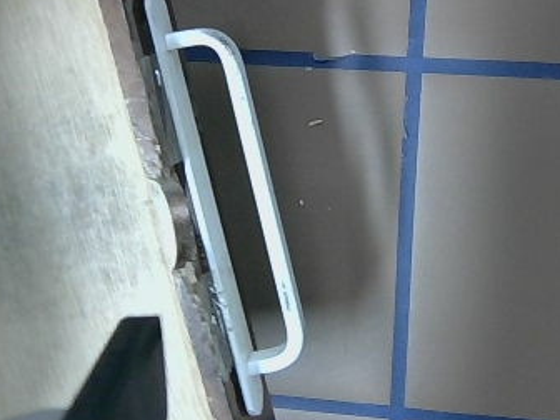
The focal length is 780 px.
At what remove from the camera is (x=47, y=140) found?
0.399 metres

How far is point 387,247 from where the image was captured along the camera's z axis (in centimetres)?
50.3

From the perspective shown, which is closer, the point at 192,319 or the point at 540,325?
the point at 192,319

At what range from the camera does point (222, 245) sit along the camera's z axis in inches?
14.79

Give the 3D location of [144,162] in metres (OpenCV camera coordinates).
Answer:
(-0.056, -0.020, 0.328)

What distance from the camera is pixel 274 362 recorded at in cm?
37.5

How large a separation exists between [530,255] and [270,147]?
178 mm

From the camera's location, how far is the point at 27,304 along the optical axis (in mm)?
423

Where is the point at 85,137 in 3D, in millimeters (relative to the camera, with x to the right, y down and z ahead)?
(-97, -37, 396)

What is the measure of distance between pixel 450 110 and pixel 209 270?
197mm

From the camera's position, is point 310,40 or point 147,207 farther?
point 310,40

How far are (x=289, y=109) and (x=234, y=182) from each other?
0.202ft

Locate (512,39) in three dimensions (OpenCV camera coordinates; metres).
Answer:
(0.139, -0.102, 0.450)

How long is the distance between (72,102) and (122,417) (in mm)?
292

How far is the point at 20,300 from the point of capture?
1.387 ft

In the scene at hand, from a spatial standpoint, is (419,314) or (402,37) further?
(419,314)

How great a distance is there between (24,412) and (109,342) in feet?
1.090

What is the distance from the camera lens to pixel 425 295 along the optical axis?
0.507 metres

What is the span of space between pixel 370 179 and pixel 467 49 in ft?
0.332

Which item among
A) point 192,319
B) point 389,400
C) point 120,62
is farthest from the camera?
point 389,400

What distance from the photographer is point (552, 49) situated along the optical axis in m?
0.447

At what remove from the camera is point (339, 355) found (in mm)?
531

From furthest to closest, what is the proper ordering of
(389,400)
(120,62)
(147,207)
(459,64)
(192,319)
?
(389,400), (459,64), (147,207), (192,319), (120,62)
